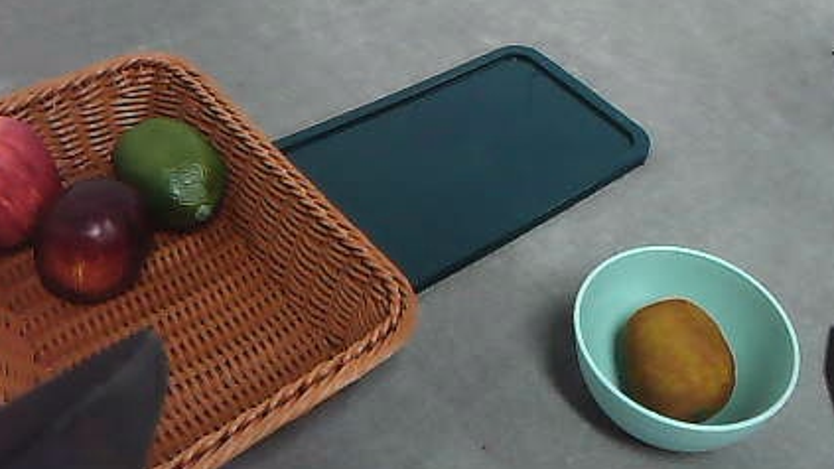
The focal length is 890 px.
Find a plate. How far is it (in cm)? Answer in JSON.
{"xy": [456, 154], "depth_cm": 64.4}
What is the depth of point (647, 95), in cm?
73.0
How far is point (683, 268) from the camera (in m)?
0.534
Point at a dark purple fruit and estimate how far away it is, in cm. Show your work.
Pixel: (91, 237)
Edge pixels: (92, 180), (92, 302)
Size in pixels = 302 - 180 = 122 px
Real size ≈ 6.7 cm
Depth = focal length · real size / size in pixels = 890 · 6.7 / 122 = 48.9 cm
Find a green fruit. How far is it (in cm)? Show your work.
Pixel: (170, 168)
Edge pixels: (140, 123), (208, 222)
Size in pixels = √((208 - 140)² + (222 - 123)²) = 120 px
Real size ≈ 7.6 cm
Depth = focal length · real size / size in pixels = 890 · 7.6 / 120 = 56.4 cm
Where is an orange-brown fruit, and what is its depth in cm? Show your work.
Pixel: (679, 361)
Edge pixels: (677, 300), (677, 418)
Size in pixels = 418 - 300 = 118 px
Real size ≈ 6.6 cm
Depth = focal length · real size / size in pixels = 890 · 6.6 / 118 = 49.8 cm
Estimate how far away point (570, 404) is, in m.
0.502
